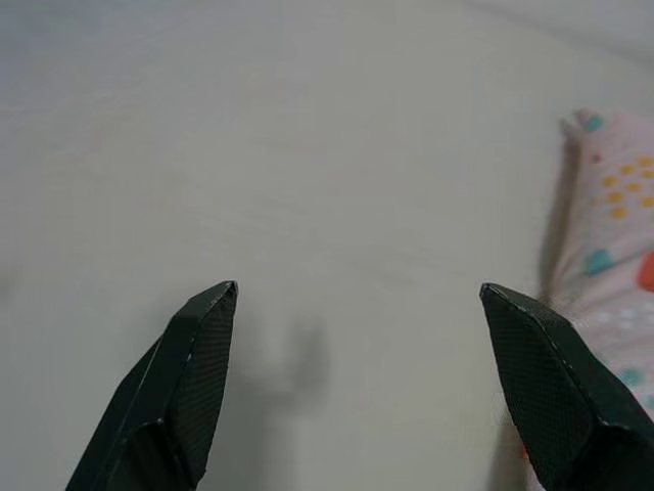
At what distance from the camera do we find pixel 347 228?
1.392 feet

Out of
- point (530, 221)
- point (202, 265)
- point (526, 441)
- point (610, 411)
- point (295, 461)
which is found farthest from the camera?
point (530, 221)

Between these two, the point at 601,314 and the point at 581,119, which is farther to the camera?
the point at 581,119

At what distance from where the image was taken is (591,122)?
20.25 inches

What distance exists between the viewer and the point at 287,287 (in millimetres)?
378

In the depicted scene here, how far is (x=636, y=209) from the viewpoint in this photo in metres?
0.382

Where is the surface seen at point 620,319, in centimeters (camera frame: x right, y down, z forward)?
(22.8, 5.8, 32.1)

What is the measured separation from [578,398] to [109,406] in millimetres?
78

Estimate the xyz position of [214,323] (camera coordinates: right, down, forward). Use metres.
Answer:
(-0.025, 0.018, 0.093)

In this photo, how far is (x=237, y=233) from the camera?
1.318 ft

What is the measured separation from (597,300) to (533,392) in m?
0.316

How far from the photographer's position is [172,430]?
69 mm

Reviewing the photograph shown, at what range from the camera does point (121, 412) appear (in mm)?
68

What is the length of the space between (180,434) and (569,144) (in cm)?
62.1

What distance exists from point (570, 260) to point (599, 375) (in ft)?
1.208

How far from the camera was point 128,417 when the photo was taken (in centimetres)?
6.7

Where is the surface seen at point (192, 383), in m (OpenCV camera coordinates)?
(-0.025, 0.026, 0.078)

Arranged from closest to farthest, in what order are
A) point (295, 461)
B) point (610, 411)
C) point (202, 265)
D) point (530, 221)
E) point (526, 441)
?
point (610, 411) → point (526, 441) → point (295, 461) → point (202, 265) → point (530, 221)

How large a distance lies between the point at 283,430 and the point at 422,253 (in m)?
0.213

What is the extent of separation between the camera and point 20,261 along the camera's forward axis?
357 mm

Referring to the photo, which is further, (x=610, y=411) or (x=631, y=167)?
(x=631, y=167)

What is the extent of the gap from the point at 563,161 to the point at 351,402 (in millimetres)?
421
